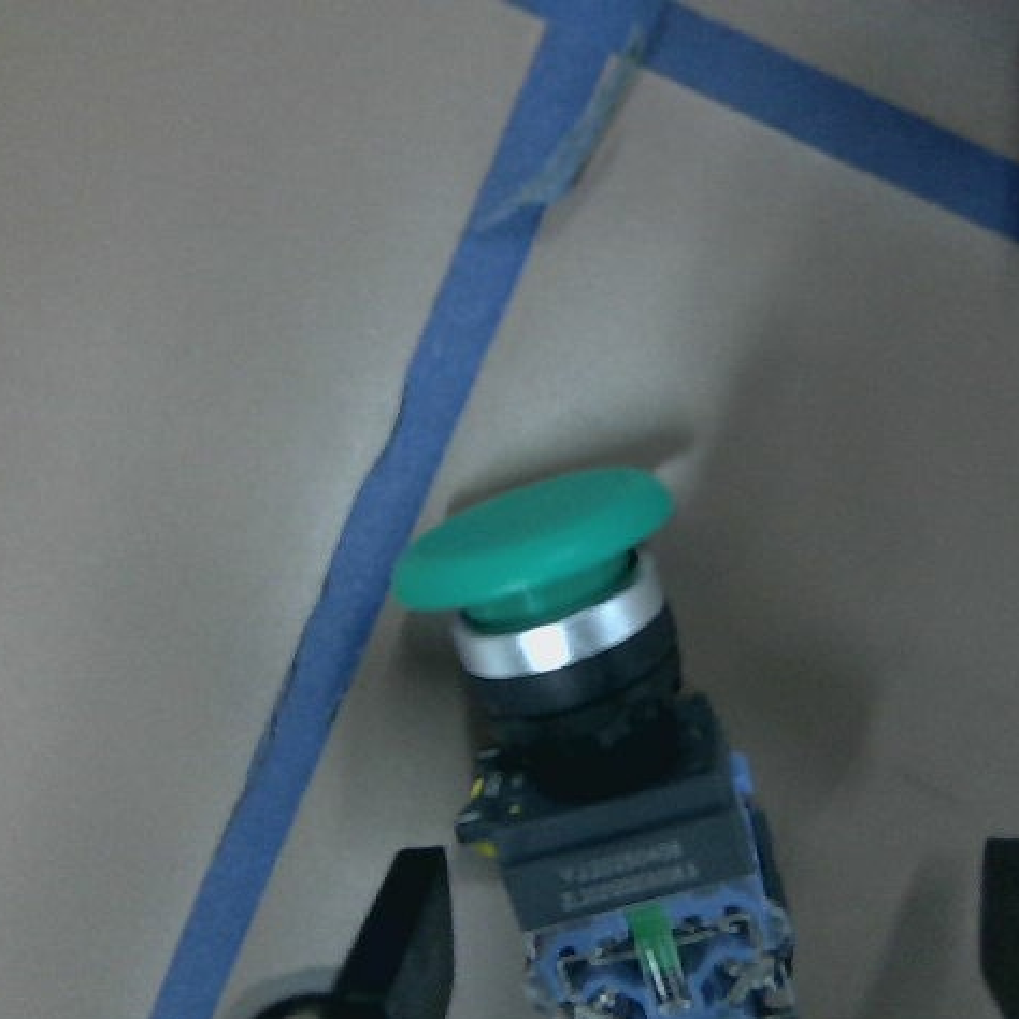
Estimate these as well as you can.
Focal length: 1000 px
At its longest, the green button seen at [536, 553] measures roughly 3.5 cm.
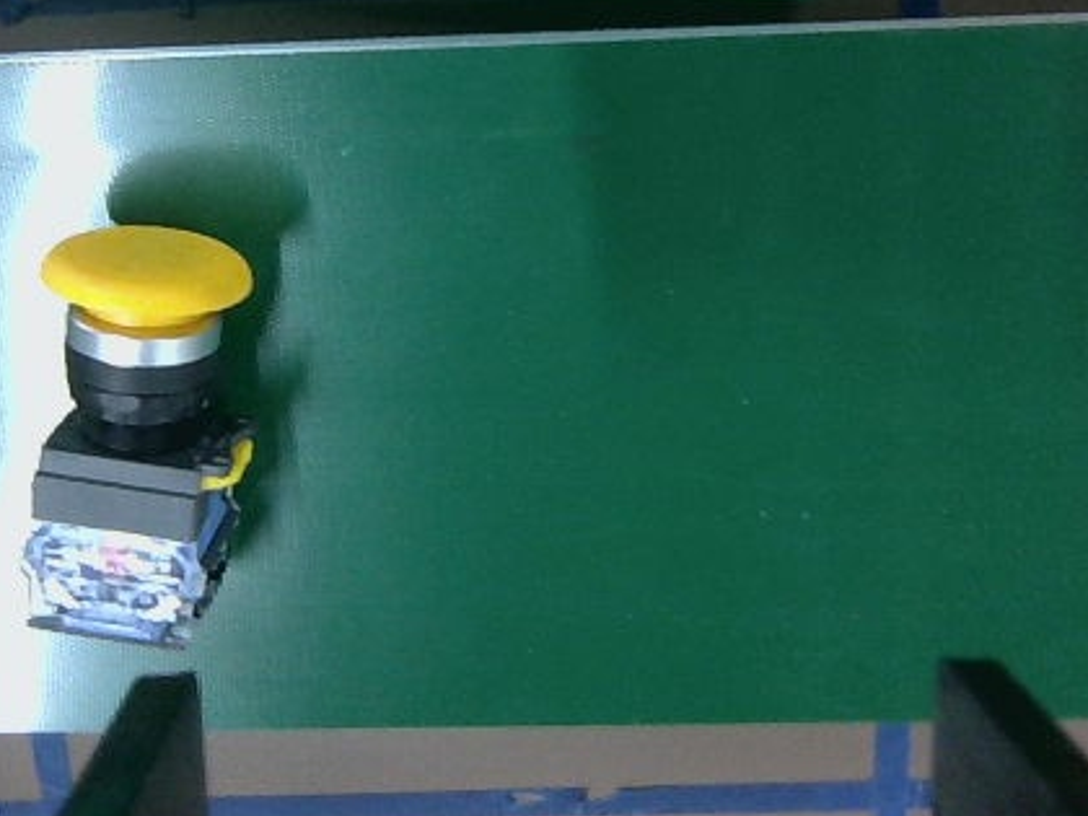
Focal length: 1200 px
At its longest, the yellow button seen at [146, 278] measures roughly 3.9 cm.
